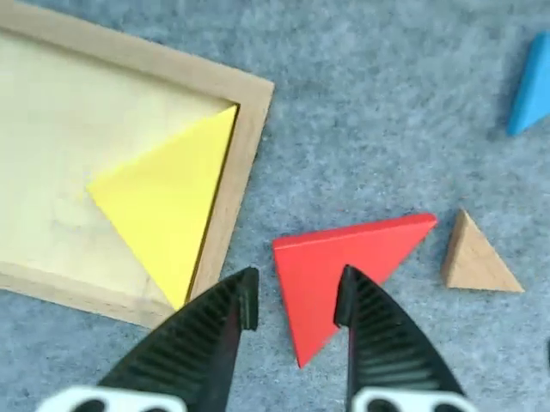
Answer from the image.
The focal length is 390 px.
If I'm looking through this camera, how far away is the surface at [517, 190]? 0.157 m
Work out how far the surface at [479, 334] is from the camera's viewpoint. 0.183 m
Can you estimate how far the surface at [398, 372] is from the surface at [517, 190]? 0.110 m
